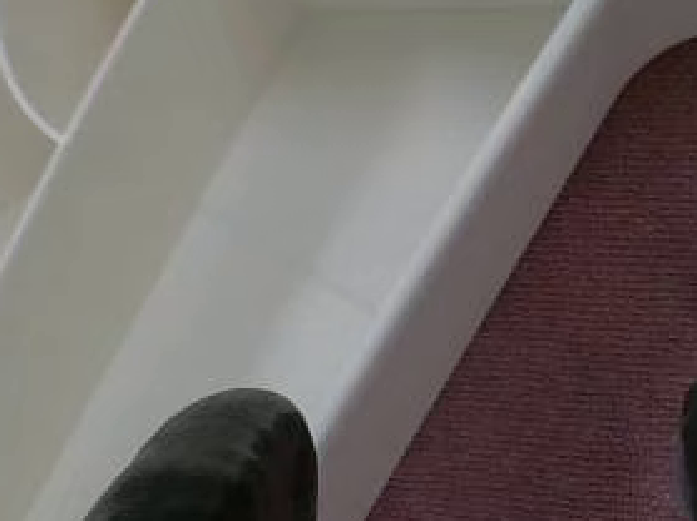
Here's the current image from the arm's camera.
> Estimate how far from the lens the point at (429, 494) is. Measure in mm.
162
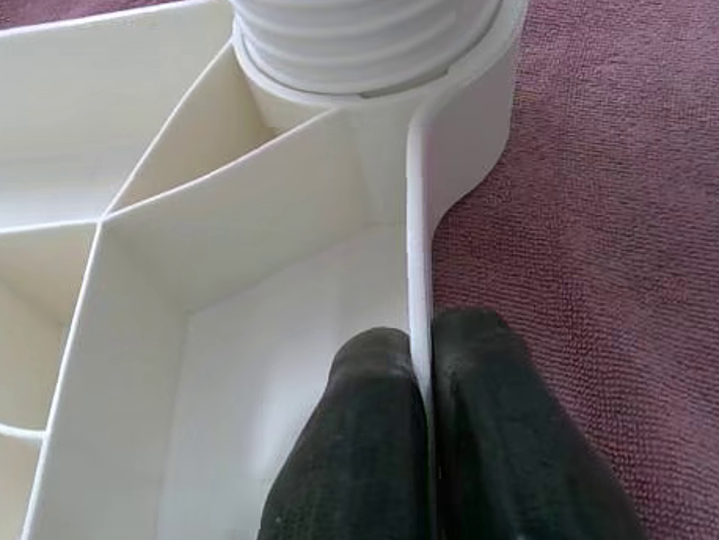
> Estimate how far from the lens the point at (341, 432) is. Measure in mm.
64
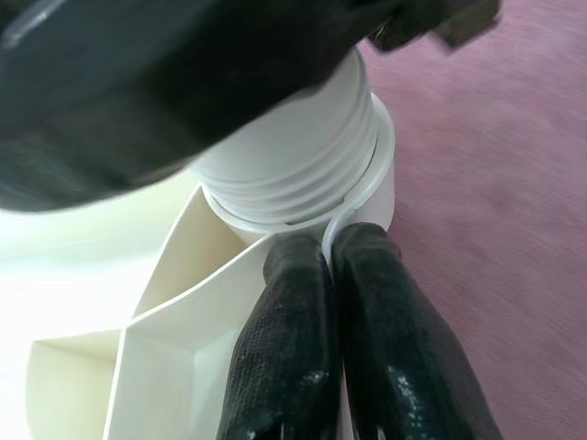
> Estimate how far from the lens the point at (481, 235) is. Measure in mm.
175
